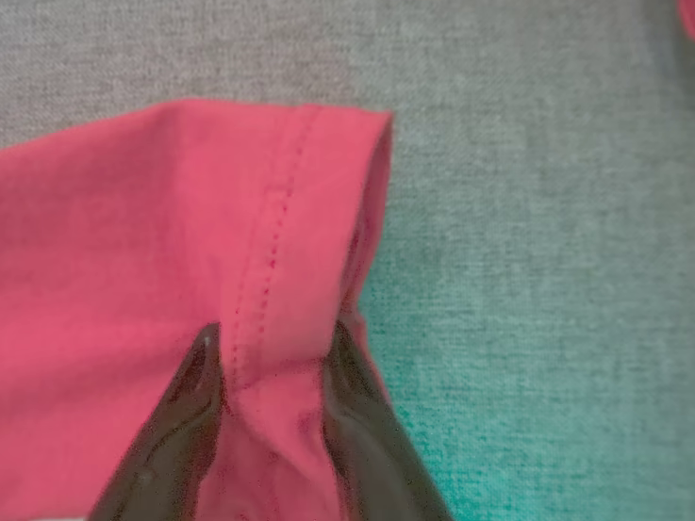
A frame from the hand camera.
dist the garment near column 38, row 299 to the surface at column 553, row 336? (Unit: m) About 0.109 meters.
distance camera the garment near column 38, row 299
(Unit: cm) It's about 9.2 centimeters away.
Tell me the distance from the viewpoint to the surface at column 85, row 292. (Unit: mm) Close to 93 millimeters.
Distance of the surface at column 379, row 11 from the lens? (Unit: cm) Looks like 10.7 centimeters.
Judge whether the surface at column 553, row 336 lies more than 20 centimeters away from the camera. no
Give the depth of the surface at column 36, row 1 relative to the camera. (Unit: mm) Maybe 103 millimeters.
